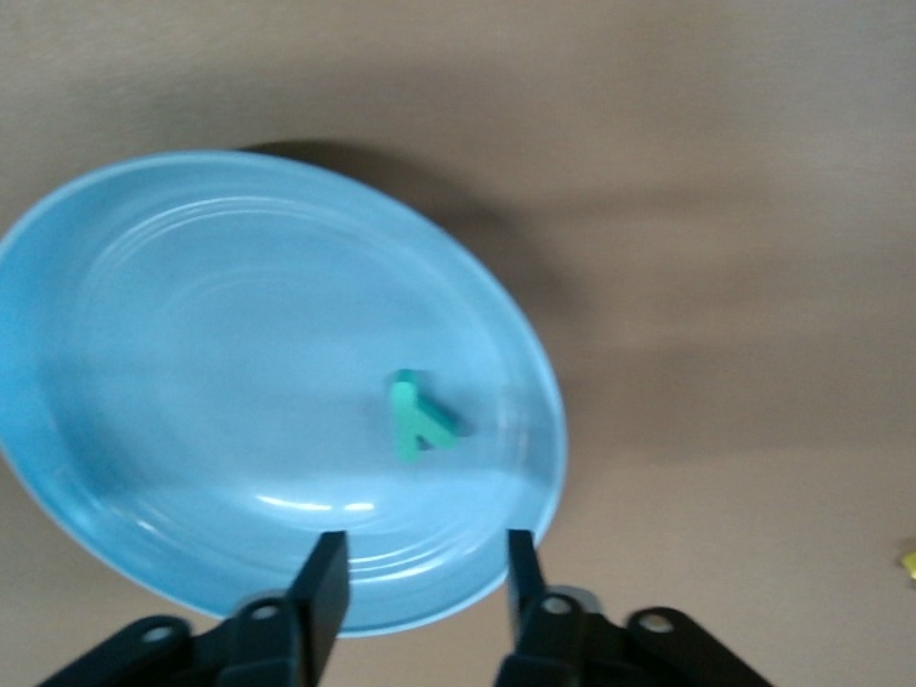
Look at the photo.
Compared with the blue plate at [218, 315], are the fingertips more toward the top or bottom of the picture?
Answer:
Bottom.
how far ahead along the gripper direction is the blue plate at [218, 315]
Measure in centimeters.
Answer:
Approximately 2.8 centimeters.
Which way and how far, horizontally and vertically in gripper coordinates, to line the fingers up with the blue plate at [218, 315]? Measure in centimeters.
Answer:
Left by 7.2 centimeters, up by 7.2 centimeters.
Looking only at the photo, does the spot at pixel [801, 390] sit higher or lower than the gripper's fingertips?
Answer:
Higher.
